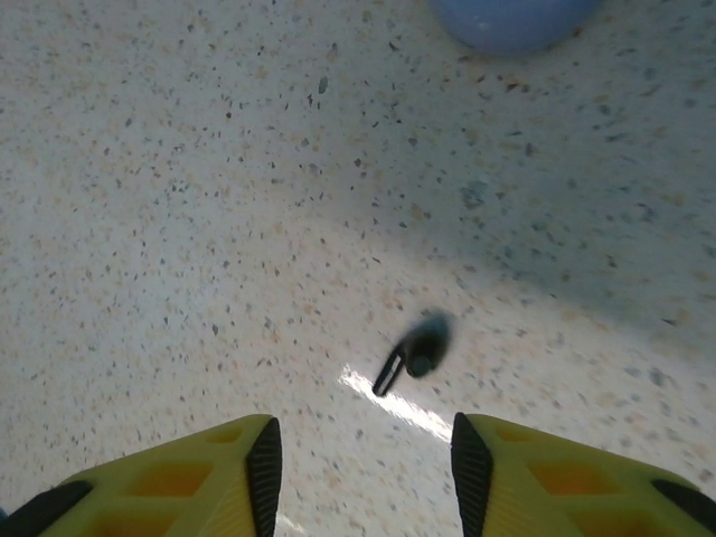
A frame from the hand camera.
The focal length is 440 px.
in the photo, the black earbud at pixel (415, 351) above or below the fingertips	above
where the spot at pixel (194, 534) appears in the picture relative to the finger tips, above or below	below
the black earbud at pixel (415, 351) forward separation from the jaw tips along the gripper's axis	4.3 centimeters
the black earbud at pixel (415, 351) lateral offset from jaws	1.6 centimeters to the right
